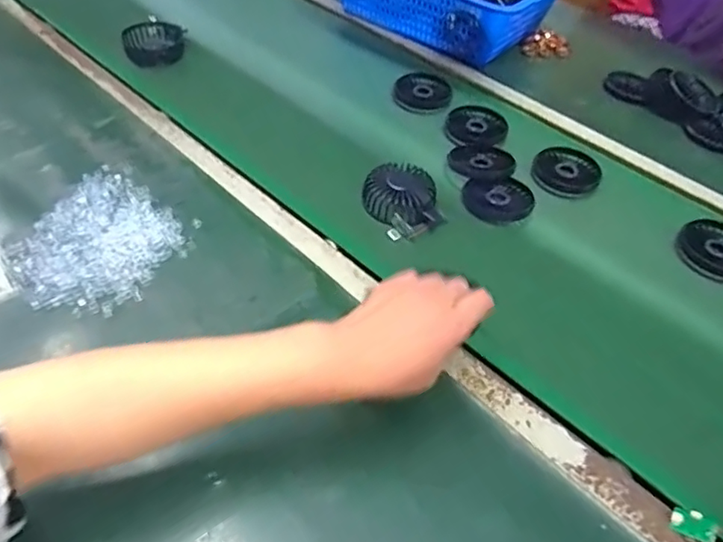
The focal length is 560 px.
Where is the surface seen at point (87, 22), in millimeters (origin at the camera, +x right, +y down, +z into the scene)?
(-530, -483, 1077)

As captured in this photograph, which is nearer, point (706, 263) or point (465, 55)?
point (706, 263)

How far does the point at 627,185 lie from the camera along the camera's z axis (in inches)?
27.94

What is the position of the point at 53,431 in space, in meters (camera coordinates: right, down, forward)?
(-0.180, 0.094, 0.331)

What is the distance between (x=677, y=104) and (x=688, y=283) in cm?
35.4

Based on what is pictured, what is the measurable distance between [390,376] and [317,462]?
0.17m

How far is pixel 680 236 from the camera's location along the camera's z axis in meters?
0.66

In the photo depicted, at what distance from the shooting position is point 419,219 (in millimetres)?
648

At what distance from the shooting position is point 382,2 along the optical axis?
36.50 inches

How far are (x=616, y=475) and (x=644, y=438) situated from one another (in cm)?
14.5

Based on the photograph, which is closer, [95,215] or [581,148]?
[95,215]

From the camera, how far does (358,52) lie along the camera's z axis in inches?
35.57

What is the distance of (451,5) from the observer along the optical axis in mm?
835

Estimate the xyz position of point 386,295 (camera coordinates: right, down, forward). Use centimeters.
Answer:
(1.9, 1.8, 42.1)

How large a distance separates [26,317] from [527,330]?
52.9 centimetres

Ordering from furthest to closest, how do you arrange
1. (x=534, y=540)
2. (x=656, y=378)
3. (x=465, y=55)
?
1. (x=465, y=55)
2. (x=656, y=378)
3. (x=534, y=540)

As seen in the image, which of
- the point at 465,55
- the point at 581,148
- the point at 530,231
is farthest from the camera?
the point at 465,55

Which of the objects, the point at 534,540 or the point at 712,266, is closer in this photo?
the point at 534,540

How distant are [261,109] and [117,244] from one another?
0.37 meters

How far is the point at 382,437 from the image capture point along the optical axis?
1.680 feet

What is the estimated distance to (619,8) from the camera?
110.9 centimetres

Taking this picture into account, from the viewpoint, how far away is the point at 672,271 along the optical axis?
0.63 meters

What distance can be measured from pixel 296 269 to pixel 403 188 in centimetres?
16.7
